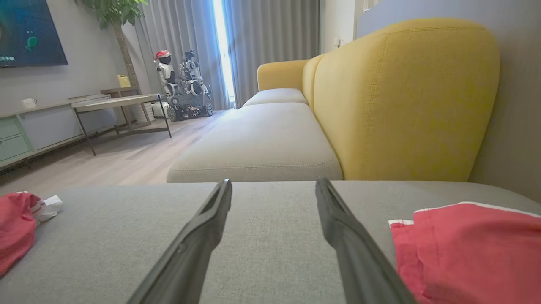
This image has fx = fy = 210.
Find the distance between the spot at (52, 25) and the camera. A rough figure will do.
Its depth is about 203 centimetres.
At what distance from the camera does the spot at (106, 199) appear? A rough figure will do.
Around 43 centimetres.
Along the viewing direction, how far away is the spot at (487, 74)? A rough figure will do.
That's 42 centimetres.
Which is more close to camera, the spot at (424, 44) or the spot at (348, 255)?
The nearer one is the spot at (348, 255).
Looking at this photo, what's the depth of the spot at (67, 47)? A rough figure will do.
I'd estimate 225 centimetres.
need distance the spot at (487, 74) to the spot at (106, 199)
A rough figure will do.
It comes to 85 centimetres.
How far does the camera sit from the spot at (300, 62)? A rough figure will do.
Around 262 centimetres.
